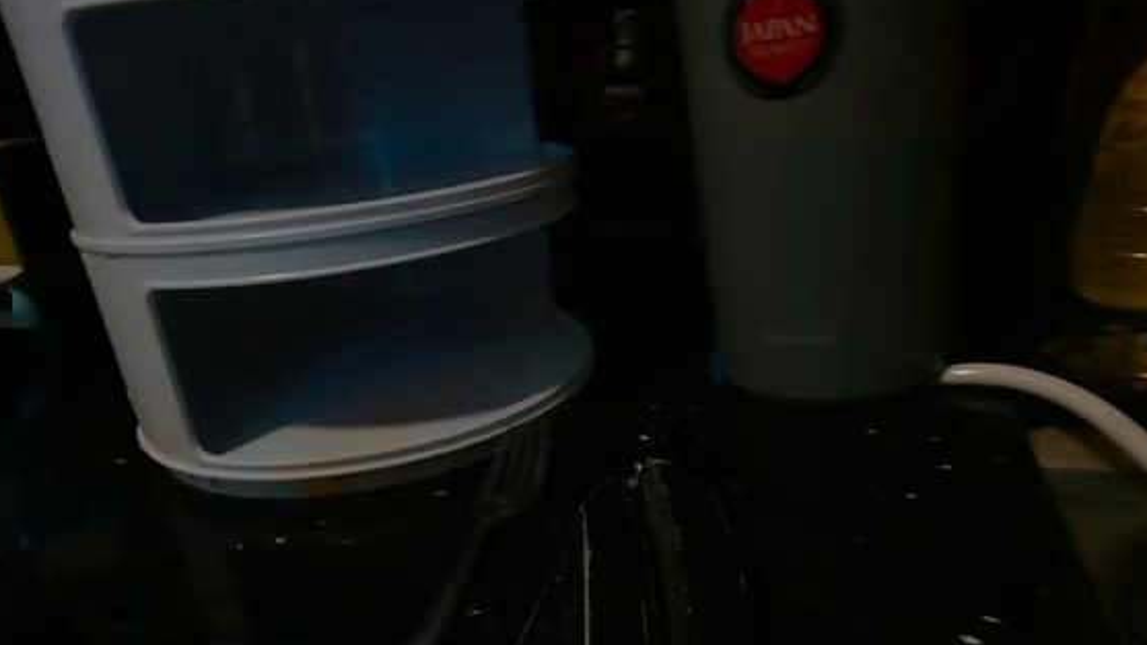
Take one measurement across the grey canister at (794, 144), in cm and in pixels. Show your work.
Physical size ≈ 10.8 cm
Endpoints: (696, 149), (959, 136)
Size in the image = √((959 − 696)² + (149 − 136)²) = 263 px
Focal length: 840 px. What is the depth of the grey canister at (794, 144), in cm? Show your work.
Distance = focal length × physical size ÷ size in the image = 840 × 10.8 ÷ 263 = 34.5 cm
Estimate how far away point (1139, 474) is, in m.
0.356
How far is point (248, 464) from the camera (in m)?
0.350
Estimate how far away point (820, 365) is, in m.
0.371
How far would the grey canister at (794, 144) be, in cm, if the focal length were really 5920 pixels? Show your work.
Distance = focal length × physical size ÷ size in the image = 5920 × 10.8 ÷ 263 = 243.1 cm
